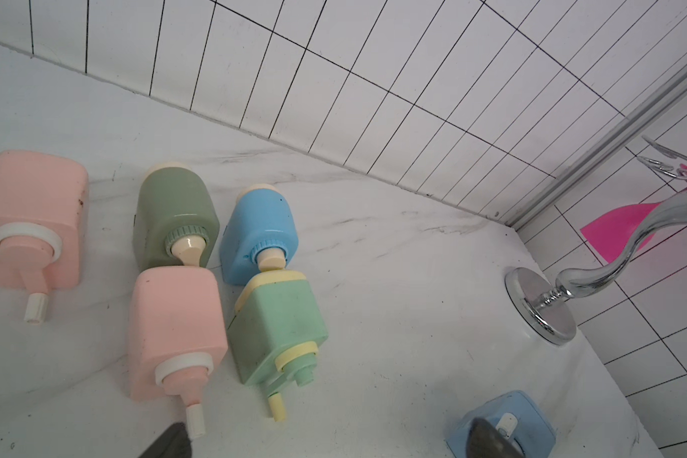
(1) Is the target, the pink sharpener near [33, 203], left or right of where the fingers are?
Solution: Left, no doubt.
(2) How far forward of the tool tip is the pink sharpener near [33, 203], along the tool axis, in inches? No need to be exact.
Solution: 6 in ahead.
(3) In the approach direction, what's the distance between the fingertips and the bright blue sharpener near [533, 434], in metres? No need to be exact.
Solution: Still 0.14 m.
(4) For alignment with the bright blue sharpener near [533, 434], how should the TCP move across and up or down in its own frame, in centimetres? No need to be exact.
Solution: Shift 20 cm right and 20 cm down.
